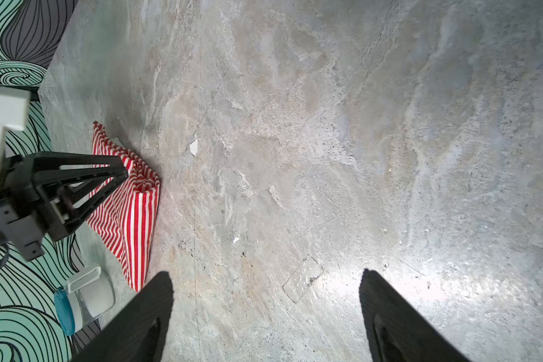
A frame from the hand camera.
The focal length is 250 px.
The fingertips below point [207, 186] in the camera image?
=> Yes.
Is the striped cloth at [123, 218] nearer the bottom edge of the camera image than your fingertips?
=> No.
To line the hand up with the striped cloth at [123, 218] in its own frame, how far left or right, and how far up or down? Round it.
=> Go 20 centimetres left and 16 centimetres down.
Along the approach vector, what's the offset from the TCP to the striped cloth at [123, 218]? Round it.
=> About 22 centimetres.
